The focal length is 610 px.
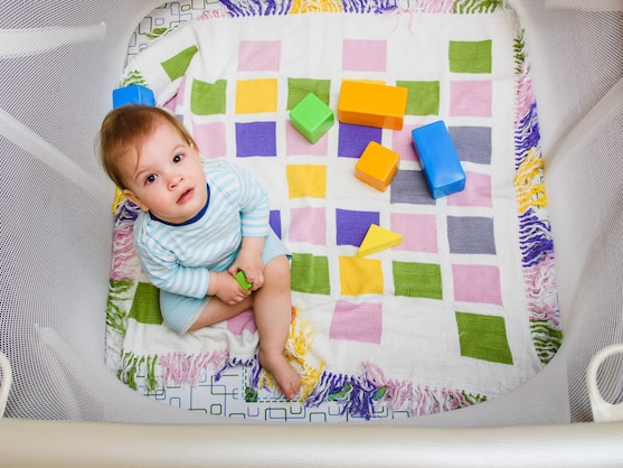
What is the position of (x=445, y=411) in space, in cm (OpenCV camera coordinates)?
(20, 26, 89)

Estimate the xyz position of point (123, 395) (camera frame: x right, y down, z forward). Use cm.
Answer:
(-27, 23, 87)

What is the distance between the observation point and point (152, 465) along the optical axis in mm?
568

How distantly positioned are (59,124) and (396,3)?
2.33ft

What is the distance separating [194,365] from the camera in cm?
104

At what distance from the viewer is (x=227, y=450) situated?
0.57 meters

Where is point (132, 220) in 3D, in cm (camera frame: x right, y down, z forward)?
(-34, -3, 113)

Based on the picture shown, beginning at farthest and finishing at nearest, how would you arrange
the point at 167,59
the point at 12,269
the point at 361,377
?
the point at 167,59
the point at 361,377
the point at 12,269

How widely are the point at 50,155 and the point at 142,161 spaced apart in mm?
264

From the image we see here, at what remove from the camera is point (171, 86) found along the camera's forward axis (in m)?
1.23

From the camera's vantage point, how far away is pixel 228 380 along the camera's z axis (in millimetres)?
1036

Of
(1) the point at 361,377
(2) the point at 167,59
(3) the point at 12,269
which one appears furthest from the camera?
(2) the point at 167,59

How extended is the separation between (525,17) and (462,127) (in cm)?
25

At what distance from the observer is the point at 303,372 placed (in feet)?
3.38

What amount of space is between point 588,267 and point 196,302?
623 millimetres

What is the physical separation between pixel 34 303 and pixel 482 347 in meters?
0.70

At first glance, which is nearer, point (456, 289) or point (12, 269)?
point (12, 269)

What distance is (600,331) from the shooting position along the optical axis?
0.79 meters

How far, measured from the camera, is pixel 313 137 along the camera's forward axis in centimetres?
116

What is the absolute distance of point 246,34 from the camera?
1.26 metres

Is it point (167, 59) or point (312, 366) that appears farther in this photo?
point (167, 59)

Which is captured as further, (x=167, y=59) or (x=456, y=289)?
(x=167, y=59)

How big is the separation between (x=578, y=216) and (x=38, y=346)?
0.84m
